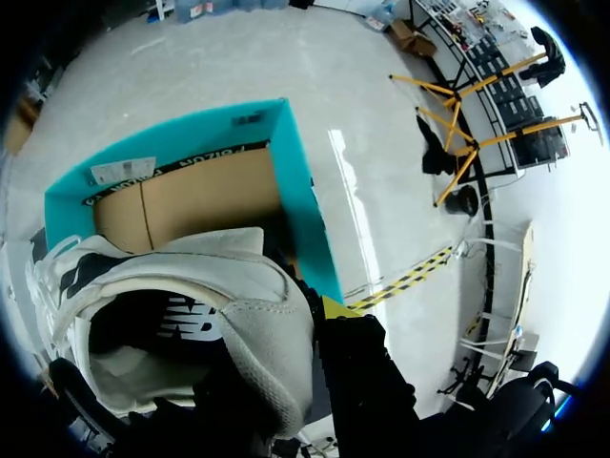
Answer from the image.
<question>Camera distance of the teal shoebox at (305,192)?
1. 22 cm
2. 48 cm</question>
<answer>1. 22 cm</answer>
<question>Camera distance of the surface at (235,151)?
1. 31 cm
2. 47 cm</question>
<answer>1. 31 cm</answer>
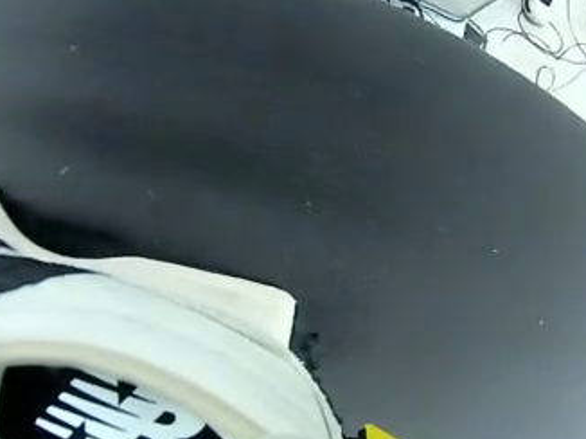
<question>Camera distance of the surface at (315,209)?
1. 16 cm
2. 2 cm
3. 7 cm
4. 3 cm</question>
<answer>1. 16 cm</answer>
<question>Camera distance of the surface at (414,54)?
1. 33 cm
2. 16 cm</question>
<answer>2. 16 cm</answer>
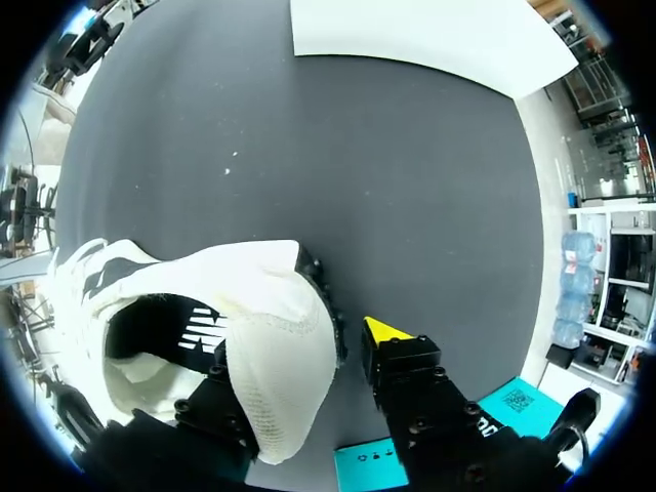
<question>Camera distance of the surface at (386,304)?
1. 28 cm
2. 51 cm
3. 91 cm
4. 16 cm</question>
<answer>4. 16 cm</answer>
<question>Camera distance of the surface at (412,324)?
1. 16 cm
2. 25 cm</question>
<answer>1. 16 cm</answer>
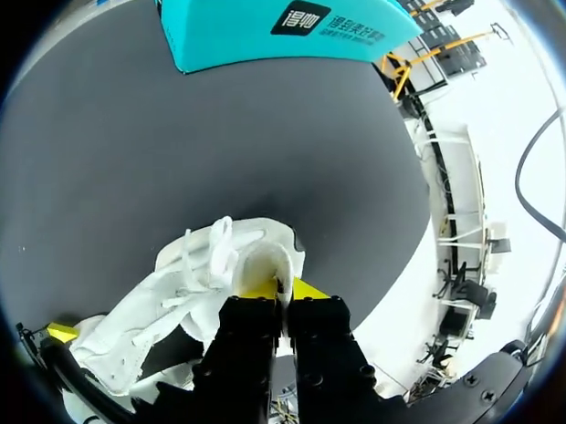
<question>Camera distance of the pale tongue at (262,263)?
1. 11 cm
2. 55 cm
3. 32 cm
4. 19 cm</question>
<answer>1. 11 cm</answer>
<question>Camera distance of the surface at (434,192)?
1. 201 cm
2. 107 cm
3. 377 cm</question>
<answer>1. 201 cm</answer>
